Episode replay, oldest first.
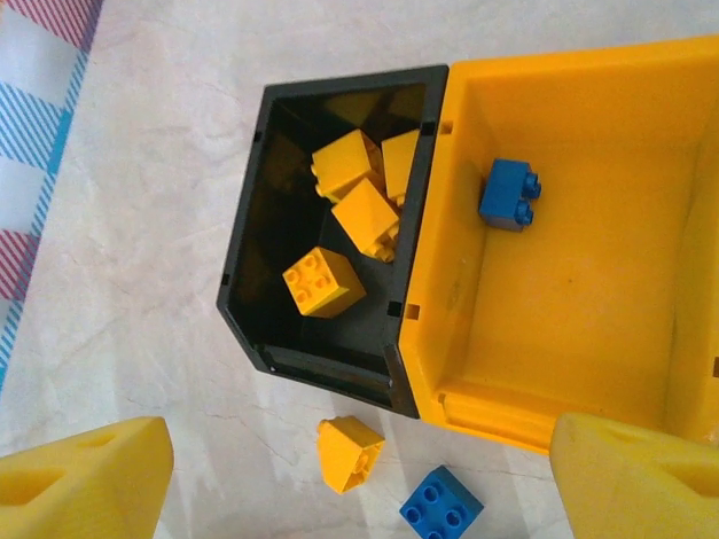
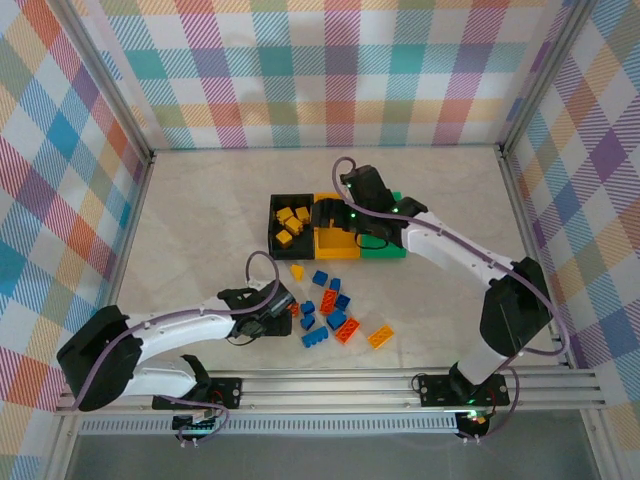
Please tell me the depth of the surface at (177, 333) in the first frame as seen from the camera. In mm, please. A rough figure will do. 392
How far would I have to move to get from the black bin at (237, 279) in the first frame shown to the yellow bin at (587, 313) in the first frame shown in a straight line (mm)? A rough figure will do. 197
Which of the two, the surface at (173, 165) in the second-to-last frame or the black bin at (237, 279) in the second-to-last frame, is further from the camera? surface at (173, 165) in the second-to-last frame
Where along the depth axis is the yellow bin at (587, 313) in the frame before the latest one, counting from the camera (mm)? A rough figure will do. 240
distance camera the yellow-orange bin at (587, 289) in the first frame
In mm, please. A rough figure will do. 242
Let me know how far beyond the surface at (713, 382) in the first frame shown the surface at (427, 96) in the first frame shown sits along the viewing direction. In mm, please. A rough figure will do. 72
